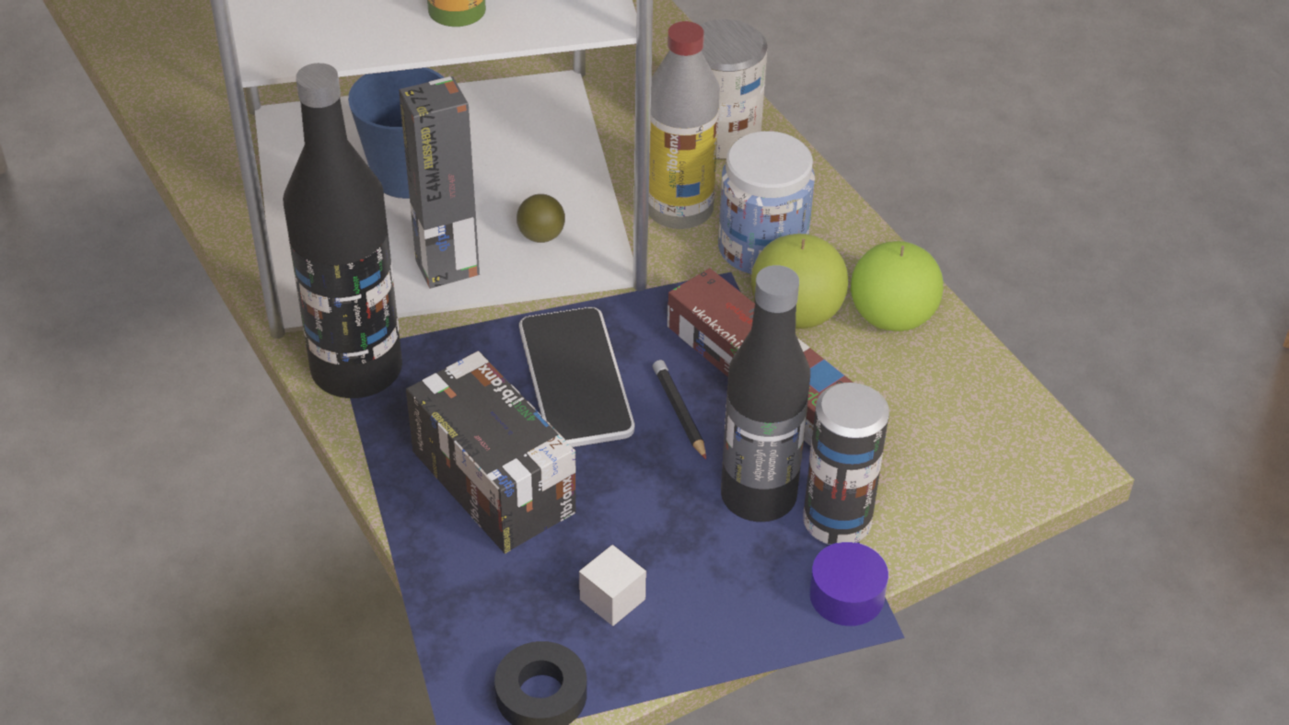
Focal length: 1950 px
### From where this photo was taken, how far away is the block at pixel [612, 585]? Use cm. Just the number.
142

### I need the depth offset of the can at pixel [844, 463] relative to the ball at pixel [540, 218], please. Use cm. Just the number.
-26

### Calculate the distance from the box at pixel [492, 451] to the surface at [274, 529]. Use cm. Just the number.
109

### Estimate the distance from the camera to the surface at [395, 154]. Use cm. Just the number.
170

